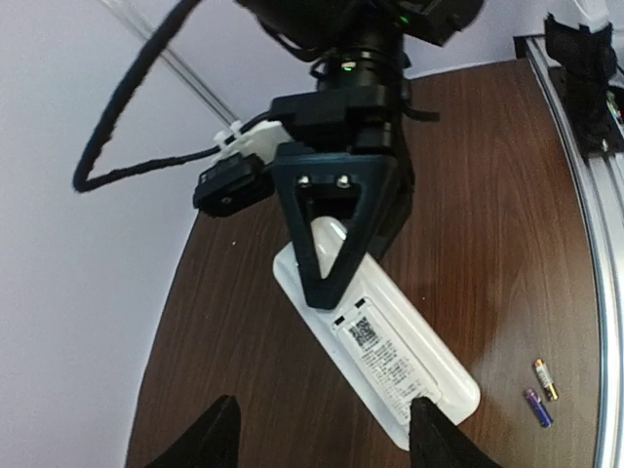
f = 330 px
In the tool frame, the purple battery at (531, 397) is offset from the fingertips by 7.7 inches to the right, 5.7 inches down and 3.9 inches forward.
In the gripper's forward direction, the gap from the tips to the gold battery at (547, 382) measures 4.1 inches.
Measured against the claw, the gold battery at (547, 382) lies right.
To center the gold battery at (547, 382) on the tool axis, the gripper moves 8.3 inches to the right and 5.1 inches down.
